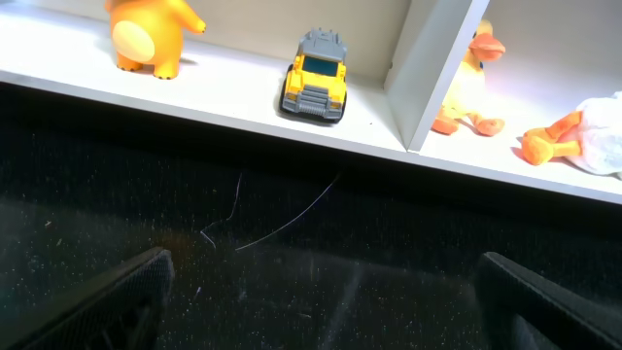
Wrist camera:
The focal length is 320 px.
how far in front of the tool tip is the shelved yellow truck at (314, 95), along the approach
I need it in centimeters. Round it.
21 cm
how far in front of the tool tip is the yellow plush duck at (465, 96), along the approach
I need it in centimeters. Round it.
29 cm
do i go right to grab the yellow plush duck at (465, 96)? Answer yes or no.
yes
